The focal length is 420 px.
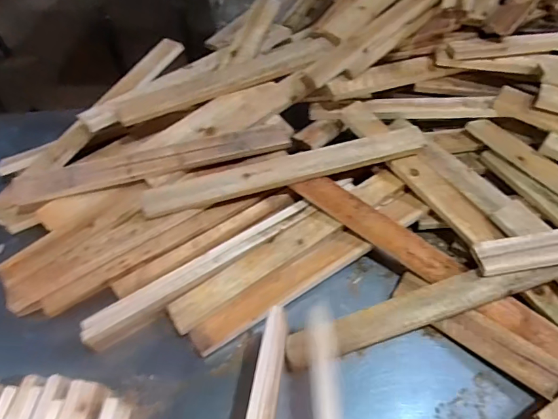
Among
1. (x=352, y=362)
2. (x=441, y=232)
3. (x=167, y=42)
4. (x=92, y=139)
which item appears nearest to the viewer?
(x=352, y=362)

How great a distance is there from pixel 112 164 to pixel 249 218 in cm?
26.3

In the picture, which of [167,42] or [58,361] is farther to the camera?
[167,42]

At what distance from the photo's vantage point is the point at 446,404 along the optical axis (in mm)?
566

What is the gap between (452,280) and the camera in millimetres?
628

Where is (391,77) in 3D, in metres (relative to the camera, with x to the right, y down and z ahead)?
(0.228, -0.268, 0.851)

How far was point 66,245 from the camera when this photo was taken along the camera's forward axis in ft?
2.384

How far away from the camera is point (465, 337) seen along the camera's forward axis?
0.598m

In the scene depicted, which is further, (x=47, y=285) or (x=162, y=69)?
(x=162, y=69)

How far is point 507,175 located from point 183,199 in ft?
1.889

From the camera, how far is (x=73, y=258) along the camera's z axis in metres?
0.674

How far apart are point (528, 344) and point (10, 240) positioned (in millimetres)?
866

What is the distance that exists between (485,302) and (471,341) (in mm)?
58

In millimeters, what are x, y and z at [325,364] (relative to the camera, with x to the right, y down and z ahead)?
(55, 184, 496)

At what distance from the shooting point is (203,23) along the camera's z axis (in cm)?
242.5

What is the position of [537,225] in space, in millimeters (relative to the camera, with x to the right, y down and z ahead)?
(407, 25, 661)

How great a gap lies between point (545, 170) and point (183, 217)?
24.93 inches

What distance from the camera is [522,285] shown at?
0.606 metres

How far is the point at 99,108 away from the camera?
834 millimetres

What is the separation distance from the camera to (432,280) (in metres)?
0.634

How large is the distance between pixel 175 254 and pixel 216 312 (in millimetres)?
127

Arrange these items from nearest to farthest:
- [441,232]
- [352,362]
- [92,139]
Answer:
[352,362], [441,232], [92,139]

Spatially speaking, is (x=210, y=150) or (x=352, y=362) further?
(x=210, y=150)
